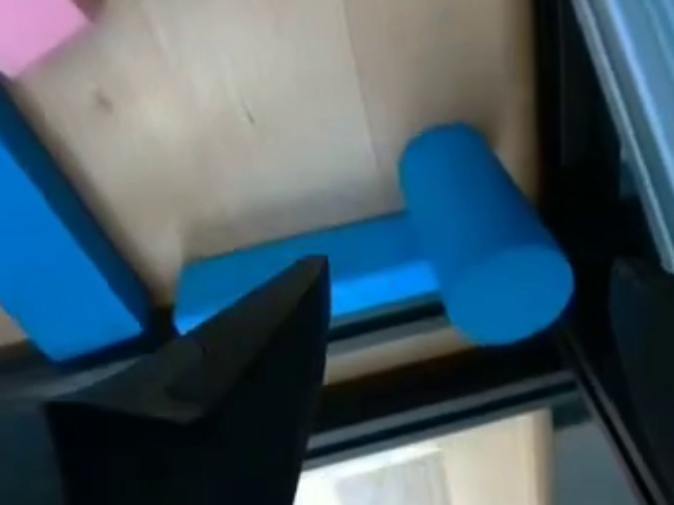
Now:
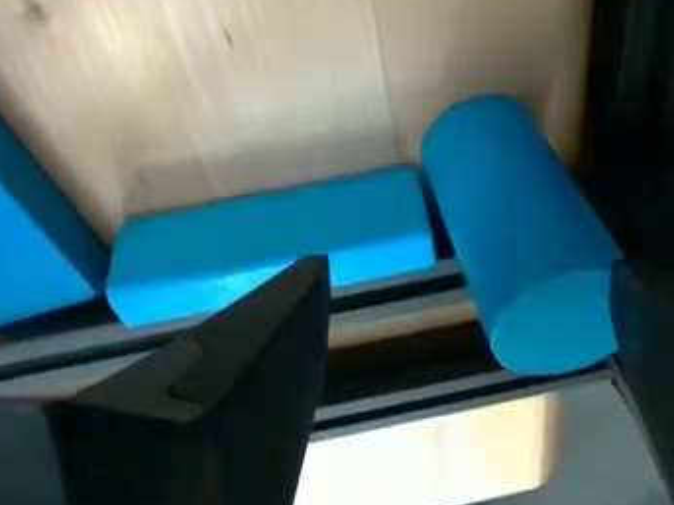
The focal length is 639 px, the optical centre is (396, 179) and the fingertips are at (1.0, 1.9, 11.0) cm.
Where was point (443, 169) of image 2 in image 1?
[414, 188]
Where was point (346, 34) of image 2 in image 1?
[340, 111]
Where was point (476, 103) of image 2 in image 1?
[438, 131]
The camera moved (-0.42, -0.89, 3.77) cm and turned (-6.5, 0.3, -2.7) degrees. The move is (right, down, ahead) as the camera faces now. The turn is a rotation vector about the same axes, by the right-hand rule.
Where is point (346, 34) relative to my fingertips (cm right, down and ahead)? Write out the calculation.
In image 1: (340, 111)
Lens distortion: small
Corrected for the turn = (340, 111) rotated by (6.5, -0.3, 2.7) degrees = (341, 34)
Disparity in x = 341 - 346 = -5 px, too small to triangulate
Depth by eye ≈ 14.5 cm
Right of the camera = (x - centre x) × depth / focal length = (346 - 396) × 14.5 / 639 = -1.1 cm
Down from the camera = (y - centre y) × depth / focal length = (34 - 179) × 14.5 / 639 = -3.3 cm
From the fingertips = (right, down, depth) - fingertips = (-1.1, -3.3, 14.5) - (1.0, 1.9, 11.0) = (-2.1, -5.2, 3.5) cm
If I closed now, would that point be between the fingertips? no
